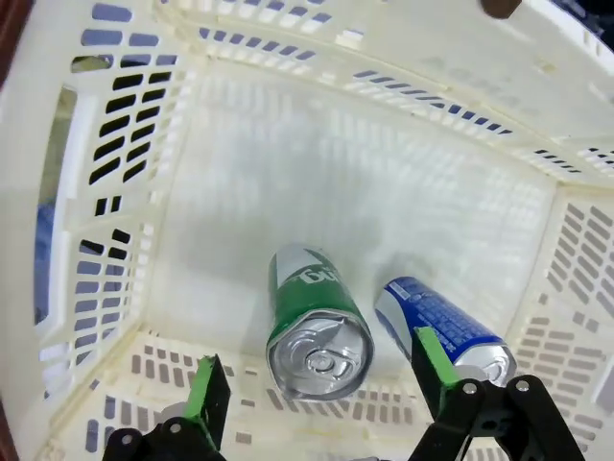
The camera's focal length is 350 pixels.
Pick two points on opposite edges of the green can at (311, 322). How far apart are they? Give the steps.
Actual size ≈ 4.5 cm
Edges: (273, 321), (367, 325)
Apparent size = √((367 − 273)² + (325 − 321)²) = 94 px
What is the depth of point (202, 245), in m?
0.267
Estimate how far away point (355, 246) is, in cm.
28.0
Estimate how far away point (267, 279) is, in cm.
27.8
